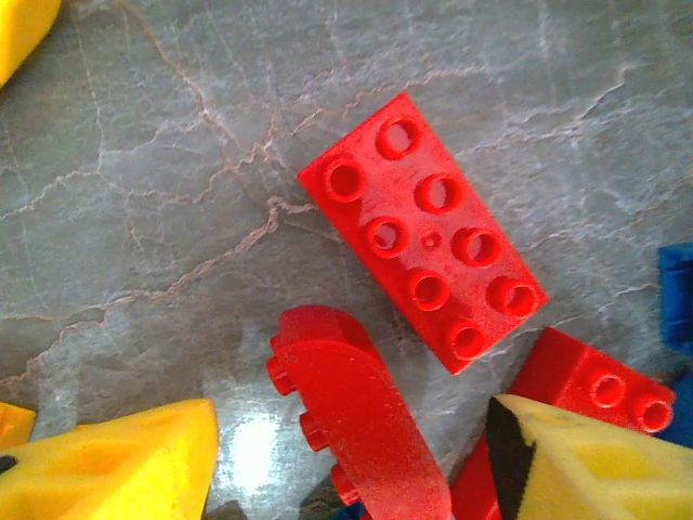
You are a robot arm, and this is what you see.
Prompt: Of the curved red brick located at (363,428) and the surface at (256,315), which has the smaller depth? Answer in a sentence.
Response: Between the curved red brick located at (363,428) and the surface at (256,315), the one that comes first in depth is the curved red brick located at (363,428).

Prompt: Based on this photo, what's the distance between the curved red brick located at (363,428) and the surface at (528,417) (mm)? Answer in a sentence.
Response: The straight-line distance between the curved red brick located at (363,428) and the surface at (528,417) is 34 millimeters.

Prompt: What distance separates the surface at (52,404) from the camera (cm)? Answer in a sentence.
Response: The range from the camera to the surface at (52,404) is 11.6 centimeters.

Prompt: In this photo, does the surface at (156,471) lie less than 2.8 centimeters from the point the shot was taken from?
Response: no

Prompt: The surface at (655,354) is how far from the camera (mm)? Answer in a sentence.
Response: Along the camera's viewing axis, the surface at (655,354) is 134 millimeters out.

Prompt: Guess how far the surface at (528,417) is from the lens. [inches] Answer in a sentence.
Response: Seen from the camera, the surface at (528,417) lies at a depth of 3.1 inches.

